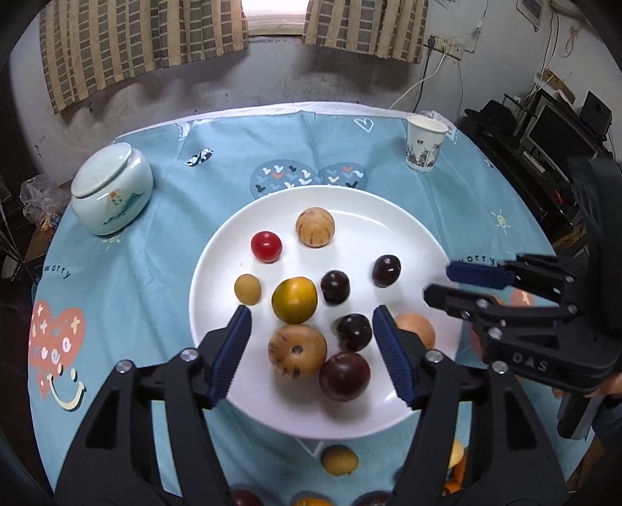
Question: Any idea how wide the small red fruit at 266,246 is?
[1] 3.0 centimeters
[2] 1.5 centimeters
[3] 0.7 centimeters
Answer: [1]

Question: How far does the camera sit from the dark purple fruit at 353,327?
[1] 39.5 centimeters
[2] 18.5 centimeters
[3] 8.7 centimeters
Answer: [2]

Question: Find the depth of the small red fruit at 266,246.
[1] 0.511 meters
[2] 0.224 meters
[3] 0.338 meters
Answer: [2]

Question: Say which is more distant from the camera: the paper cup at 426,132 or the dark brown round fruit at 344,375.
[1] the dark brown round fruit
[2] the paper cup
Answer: [2]

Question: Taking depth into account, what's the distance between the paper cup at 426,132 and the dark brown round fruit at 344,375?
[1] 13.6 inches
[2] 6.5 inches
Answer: [1]

